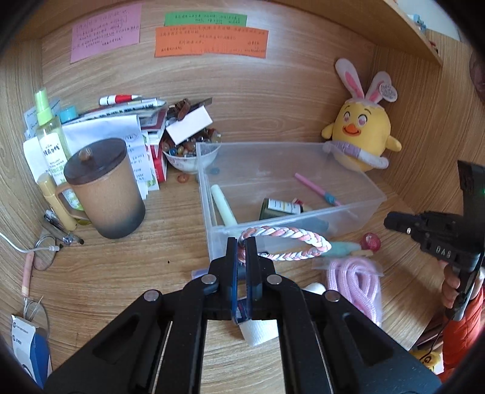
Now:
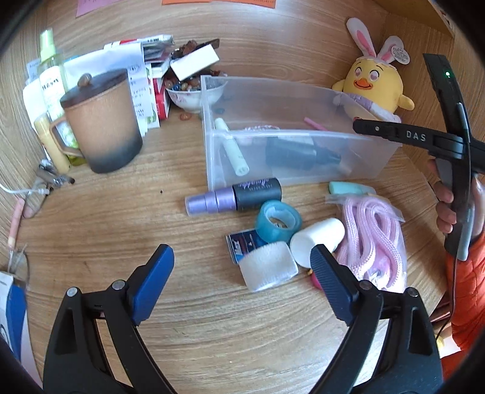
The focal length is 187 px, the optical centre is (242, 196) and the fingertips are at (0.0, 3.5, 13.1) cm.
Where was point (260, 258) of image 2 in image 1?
[255, 325]
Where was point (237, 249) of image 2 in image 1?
[237, 313]
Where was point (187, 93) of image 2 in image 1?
[183, 159]
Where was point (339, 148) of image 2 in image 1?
[326, 217]
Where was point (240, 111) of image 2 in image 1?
[234, 171]
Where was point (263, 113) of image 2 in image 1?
[256, 171]
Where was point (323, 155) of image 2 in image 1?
[311, 224]
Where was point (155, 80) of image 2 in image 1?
[153, 147]
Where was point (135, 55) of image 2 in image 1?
[131, 126]
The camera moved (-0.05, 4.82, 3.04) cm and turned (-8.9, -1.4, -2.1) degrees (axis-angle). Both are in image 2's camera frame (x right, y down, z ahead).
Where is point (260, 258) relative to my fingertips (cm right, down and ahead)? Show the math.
In image 1: (255, 325)
Lens distortion: too large to triangulate
Depth by eye: about 11.6 cm
Right of the camera: about 1.1 cm
Down from the camera: about 4.0 cm
From the fingertips = (right, down, depth) - fingertips = (1.1, 4.0, 11.6) - (0.0, 3.5, 13.1) = (1.1, 0.5, -1.5) cm
Between the fingers? yes
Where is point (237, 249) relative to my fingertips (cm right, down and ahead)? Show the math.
In image 1: (237, 313)
Lens distortion: too large to triangulate
Depth by eye: about 14.7 cm
Right of the camera = (x - centre x) * depth / focal length = (237 - 242) * 14.7 / 187 = -0.4 cm
Down from the camera = (y - centre y) * depth / focal length = (249 - 196) * 14.7 / 187 = 4.2 cm
From the fingertips = (right, down, depth) - fingertips = (-0.4, 4.2, 14.7) - (0.0, 3.5, 13.1) = (-0.4, 0.7, 1.6) cm
Between the fingers? maybe
